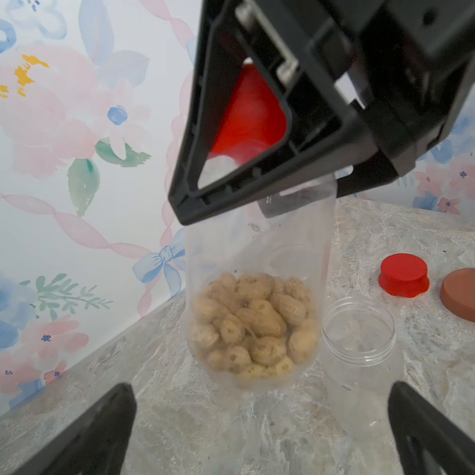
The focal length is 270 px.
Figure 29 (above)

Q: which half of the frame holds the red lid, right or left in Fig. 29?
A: right
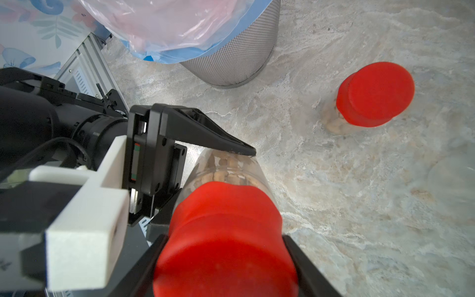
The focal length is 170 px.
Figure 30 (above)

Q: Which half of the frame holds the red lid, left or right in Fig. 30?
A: right
